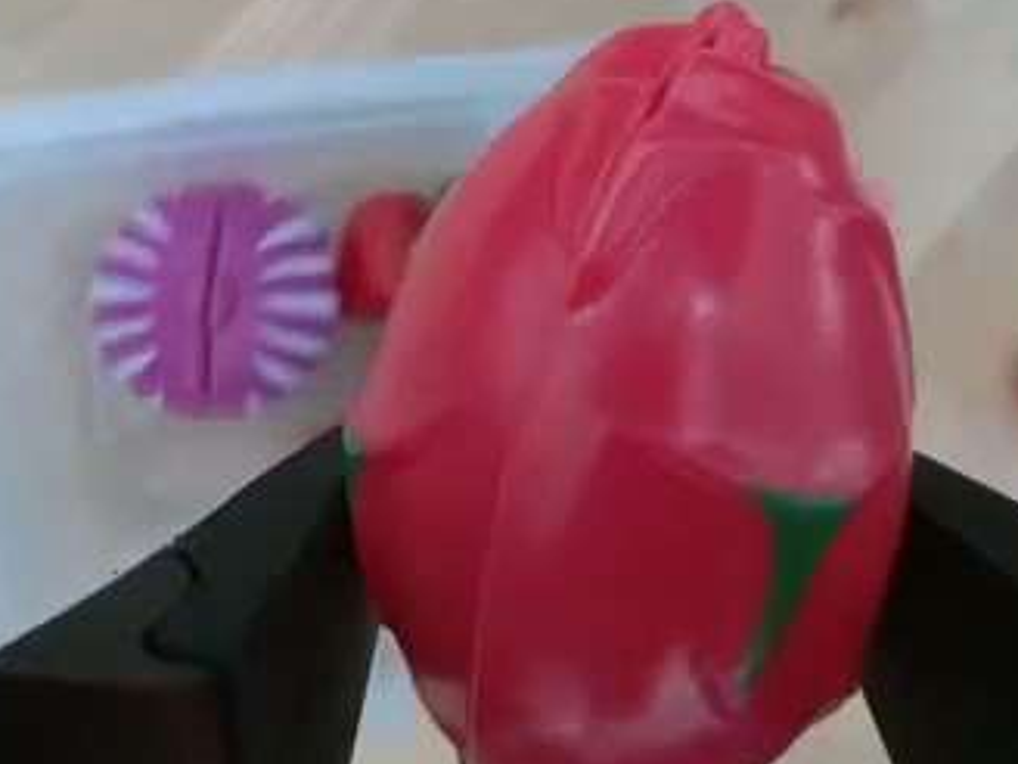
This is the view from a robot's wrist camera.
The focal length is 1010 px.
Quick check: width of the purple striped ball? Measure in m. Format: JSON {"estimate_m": 0.053}
